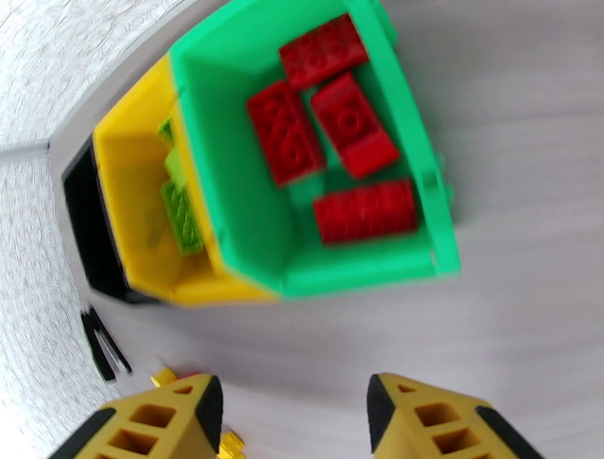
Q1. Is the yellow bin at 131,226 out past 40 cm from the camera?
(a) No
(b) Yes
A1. (a) No

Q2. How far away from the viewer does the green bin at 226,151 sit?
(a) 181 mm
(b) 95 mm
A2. (a) 181 mm

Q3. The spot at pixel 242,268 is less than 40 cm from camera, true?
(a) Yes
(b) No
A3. (a) Yes

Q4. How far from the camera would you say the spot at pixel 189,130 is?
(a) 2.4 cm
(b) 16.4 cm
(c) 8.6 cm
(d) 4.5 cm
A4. (b) 16.4 cm

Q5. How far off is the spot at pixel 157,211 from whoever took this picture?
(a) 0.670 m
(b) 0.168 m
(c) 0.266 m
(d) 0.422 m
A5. (c) 0.266 m

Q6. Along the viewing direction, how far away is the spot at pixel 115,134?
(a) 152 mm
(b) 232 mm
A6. (b) 232 mm

